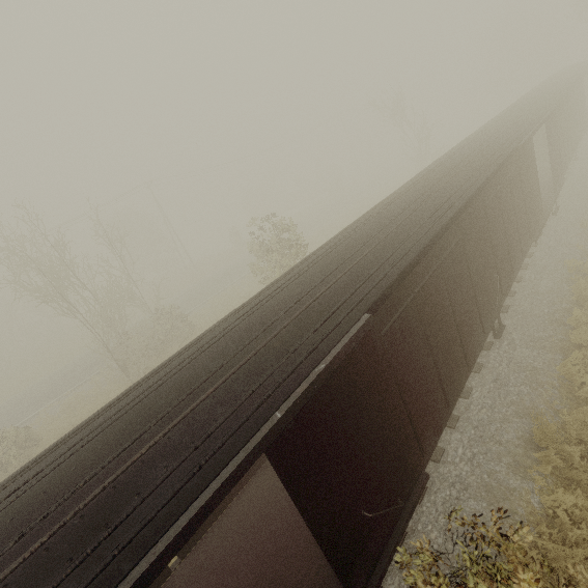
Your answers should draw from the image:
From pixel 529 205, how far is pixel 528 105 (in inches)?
361

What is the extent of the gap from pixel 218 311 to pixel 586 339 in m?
21.0

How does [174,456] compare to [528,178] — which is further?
[528,178]

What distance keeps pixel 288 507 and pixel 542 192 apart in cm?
1790

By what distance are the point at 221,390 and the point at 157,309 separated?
62.6 feet

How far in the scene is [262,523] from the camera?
6.67m

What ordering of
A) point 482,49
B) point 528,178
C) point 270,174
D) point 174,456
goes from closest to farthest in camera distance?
point 174,456 < point 528,178 < point 482,49 < point 270,174

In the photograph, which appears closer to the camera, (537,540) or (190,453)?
(190,453)

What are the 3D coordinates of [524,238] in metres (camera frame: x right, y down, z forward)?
(8.08, -1.98, 11.65)

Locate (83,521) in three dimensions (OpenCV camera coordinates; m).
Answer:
(-2.07, 2.23, 3.30)

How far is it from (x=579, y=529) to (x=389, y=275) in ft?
19.4

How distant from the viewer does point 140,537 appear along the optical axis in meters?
3.02

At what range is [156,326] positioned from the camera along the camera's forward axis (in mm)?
21820

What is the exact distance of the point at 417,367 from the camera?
6.30m

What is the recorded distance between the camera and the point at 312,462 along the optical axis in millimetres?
4322

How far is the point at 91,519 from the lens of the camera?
3.29m

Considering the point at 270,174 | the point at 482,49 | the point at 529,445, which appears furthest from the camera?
the point at 270,174

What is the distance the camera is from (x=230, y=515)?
7.10 meters

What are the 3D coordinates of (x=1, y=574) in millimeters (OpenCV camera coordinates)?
(-2635, 2519, 3033)

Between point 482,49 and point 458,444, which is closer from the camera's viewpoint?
point 458,444

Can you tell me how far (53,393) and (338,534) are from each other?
25.3 meters
